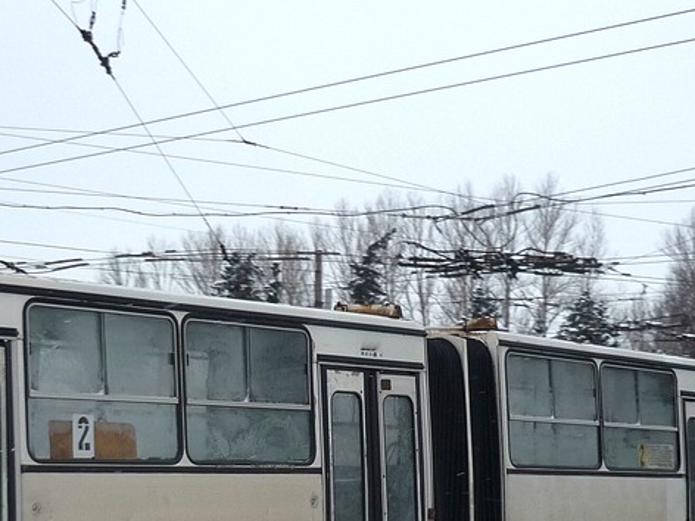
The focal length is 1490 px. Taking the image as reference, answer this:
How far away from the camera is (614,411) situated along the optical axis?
1498 centimetres

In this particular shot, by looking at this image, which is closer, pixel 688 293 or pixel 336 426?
pixel 336 426

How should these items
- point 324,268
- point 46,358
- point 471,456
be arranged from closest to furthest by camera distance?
1. point 46,358
2. point 471,456
3. point 324,268

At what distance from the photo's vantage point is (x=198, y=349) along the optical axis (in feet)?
34.2

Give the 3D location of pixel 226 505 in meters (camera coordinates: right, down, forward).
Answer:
(-0.86, 1.74, 10.46)

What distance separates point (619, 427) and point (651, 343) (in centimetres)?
4595

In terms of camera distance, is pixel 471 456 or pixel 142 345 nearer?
pixel 142 345

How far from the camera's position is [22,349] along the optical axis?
9166 millimetres

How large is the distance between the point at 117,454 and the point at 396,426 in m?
3.27

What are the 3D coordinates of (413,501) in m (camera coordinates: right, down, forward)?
(0.55, 2.00, 12.34)

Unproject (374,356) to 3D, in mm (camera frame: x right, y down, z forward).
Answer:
(222, 791, 12209)

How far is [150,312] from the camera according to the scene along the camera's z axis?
33.2 feet

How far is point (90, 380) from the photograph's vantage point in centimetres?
959

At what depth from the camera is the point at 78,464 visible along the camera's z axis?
370 inches

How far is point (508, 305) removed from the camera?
48763mm

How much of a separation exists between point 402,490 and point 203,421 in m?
2.46

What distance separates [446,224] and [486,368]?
27131mm

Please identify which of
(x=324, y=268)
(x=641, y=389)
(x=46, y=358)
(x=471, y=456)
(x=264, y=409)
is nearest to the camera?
(x=46, y=358)

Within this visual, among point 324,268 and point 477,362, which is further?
point 324,268

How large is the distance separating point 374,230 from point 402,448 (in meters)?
32.8

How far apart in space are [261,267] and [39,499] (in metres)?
39.6

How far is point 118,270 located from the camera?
177 ft

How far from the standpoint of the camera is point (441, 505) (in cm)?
1272
